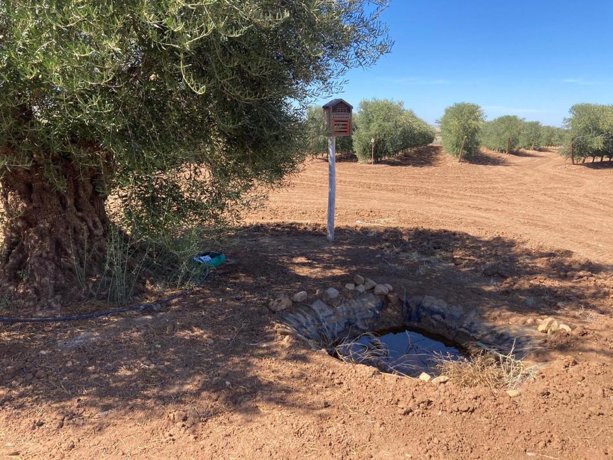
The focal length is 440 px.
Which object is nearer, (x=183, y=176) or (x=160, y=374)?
(x=160, y=374)

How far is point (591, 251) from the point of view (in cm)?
877

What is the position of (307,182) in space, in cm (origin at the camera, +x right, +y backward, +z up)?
(3, -1730, 188)

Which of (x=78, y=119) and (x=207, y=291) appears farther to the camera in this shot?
(x=207, y=291)

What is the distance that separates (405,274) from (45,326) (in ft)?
17.0

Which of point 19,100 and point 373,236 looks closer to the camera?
point 19,100

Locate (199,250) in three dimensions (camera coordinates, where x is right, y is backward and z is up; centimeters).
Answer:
(-136, -554, -26)

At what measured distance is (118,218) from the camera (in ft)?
21.4

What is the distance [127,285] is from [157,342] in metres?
1.45

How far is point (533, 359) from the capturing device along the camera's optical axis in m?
5.05

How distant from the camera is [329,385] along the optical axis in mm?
4105

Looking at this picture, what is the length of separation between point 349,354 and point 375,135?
20890 mm

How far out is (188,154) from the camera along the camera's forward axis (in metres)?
4.25

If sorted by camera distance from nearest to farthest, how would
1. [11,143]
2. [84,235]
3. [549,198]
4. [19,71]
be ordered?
[19,71]
[11,143]
[84,235]
[549,198]

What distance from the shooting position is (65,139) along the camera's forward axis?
4.34 metres

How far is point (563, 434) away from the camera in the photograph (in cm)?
355

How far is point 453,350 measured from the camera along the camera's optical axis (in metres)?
5.88

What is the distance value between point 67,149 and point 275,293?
3.10m

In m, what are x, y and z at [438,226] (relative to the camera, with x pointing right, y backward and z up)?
(3.18, -10.48, 0.08)

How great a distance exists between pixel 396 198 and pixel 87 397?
40.1 ft

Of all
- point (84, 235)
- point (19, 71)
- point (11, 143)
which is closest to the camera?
point (19, 71)

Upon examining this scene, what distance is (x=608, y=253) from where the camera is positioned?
8695 mm

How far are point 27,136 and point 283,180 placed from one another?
3.49 meters
